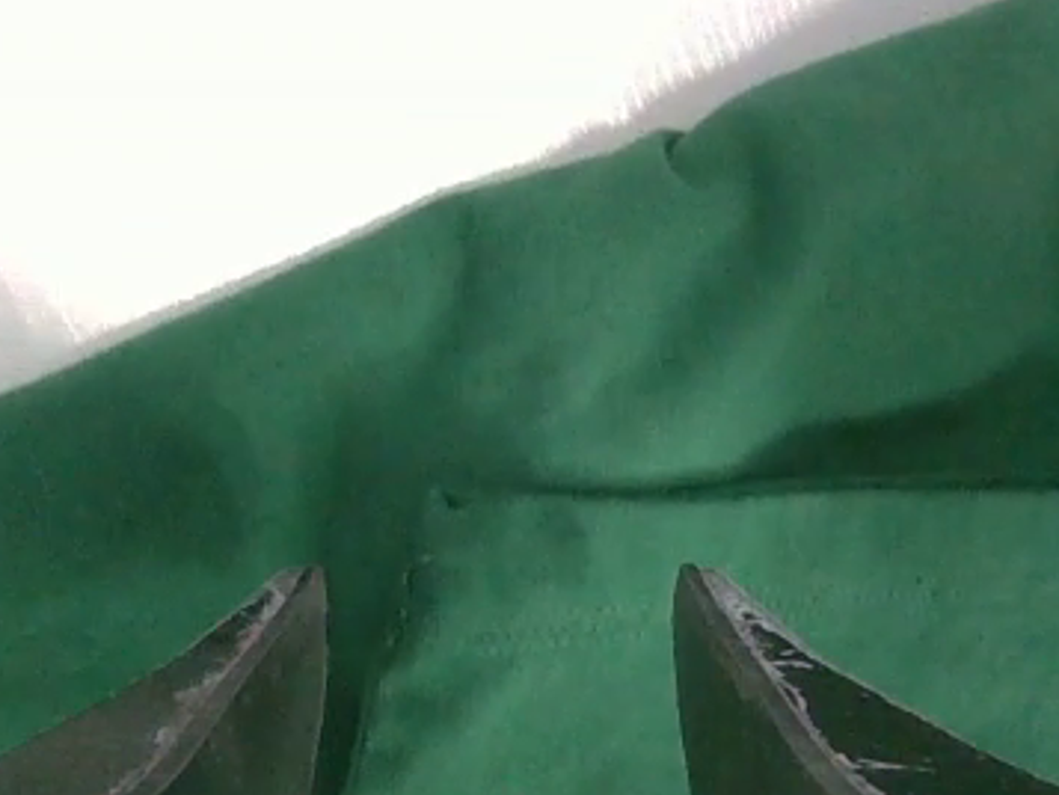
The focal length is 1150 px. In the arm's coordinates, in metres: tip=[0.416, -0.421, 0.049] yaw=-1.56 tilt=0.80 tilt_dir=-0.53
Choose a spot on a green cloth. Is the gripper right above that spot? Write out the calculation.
Green cloth: at (906, 345)
Spot straight below the gripper: (455, 555)
Error right in the image ≈ 0.083 m
Error up in the image ≈ 0.023 m
Image right, in the arm's axes = (cos(yaw), sin(yaw)) = (cos(-1.56), sin(-1.56)) = (0.011, -1.000)
Image up, in the arm's axes = (-sin(yaw), cos(yaw)) = (1.000, 0.011)
Move = error right · image right + error up · image up = 0.083 · (0.011, -1.000) + 0.023 · (1.000, 0.011) = (0.024, -0.083) m
New position = tip + move = (0.416, -0.421) + (0.024, -0.083) = (0.440, -0.504) m
Length of the move = √(0.024² + (-0.083)²) = 0.086 m
Lined up (within 0.02 m)? 0.086 ≥ 0.02, so no
